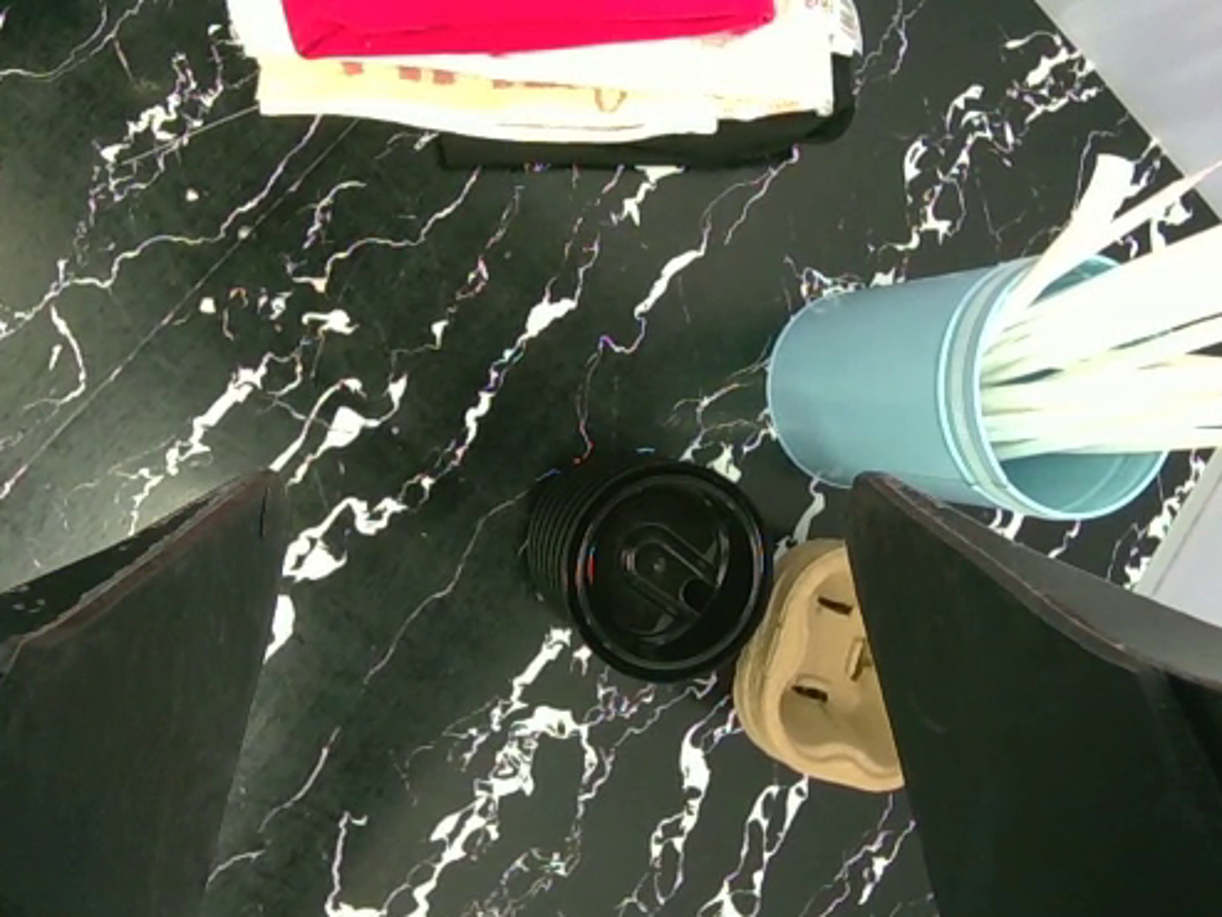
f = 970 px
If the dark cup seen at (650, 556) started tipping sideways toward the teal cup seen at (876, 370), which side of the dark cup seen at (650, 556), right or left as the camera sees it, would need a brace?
Right
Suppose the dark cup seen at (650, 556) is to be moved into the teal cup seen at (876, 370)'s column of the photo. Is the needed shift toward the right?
Yes
